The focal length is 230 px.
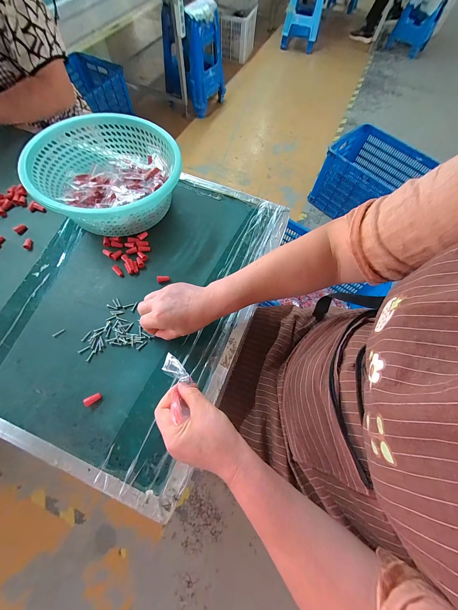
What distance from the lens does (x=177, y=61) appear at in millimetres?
1616

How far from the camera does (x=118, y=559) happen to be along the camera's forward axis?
2.726 feet

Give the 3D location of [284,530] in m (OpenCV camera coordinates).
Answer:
(0.054, 0.218, 0.219)

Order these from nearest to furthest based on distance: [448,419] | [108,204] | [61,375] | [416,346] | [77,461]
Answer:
[448,419] < [416,346] < [77,461] < [61,375] < [108,204]

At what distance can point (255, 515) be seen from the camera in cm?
22.8

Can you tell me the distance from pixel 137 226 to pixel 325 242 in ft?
1.152

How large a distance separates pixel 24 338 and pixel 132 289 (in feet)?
0.639

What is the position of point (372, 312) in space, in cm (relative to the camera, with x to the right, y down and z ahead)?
(20.0, 1.1, 31.6)

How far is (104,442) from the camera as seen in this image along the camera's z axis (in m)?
0.336

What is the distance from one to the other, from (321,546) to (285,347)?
0.261 meters

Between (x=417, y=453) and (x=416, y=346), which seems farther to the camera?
(x=416, y=346)

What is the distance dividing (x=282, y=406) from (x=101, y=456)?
0.921 feet

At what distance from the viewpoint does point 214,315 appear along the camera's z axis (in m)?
0.339

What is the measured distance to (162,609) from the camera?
78.5cm

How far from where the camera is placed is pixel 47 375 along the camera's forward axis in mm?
368

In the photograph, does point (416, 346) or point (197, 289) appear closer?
point (416, 346)

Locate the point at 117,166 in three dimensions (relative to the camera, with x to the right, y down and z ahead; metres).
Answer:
(-0.244, -0.303, 0.496)

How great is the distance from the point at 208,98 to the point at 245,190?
35.18 inches

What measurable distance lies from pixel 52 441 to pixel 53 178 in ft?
1.575

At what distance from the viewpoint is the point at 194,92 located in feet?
5.874

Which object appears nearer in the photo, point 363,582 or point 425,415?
point 425,415

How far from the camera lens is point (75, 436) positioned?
337 mm

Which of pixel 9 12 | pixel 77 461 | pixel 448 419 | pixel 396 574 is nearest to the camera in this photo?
pixel 448 419
